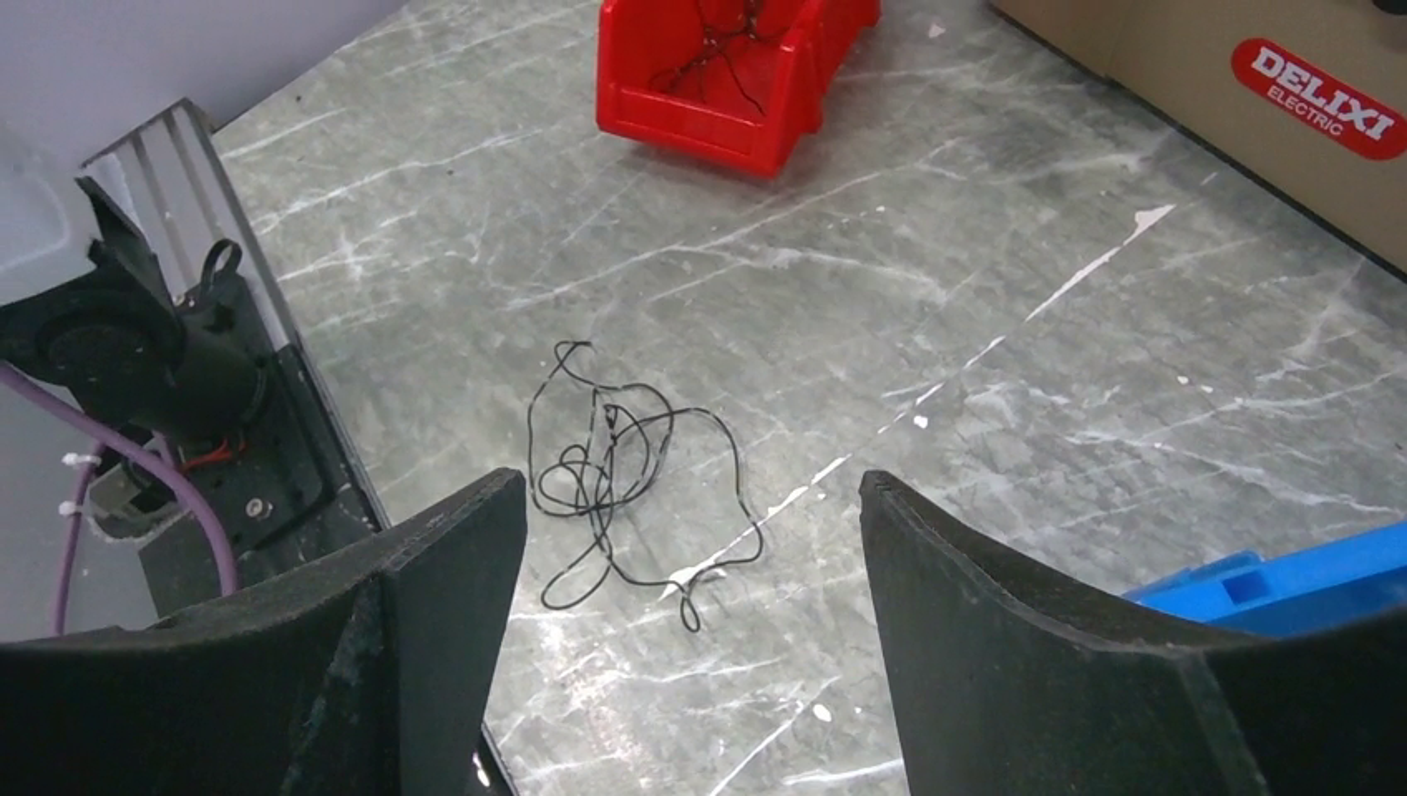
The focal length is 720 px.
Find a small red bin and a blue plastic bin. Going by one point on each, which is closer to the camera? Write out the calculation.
Small red bin: at (715, 75), depth: about 46.3 cm
Blue plastic bin: at (1321, 587), depth: about 19.8 cm
Comparison: 19.8 < 46.3
Closer: blue plastic bin
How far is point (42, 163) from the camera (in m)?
0.296
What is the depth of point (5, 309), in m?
0.297
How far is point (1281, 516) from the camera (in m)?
0.305
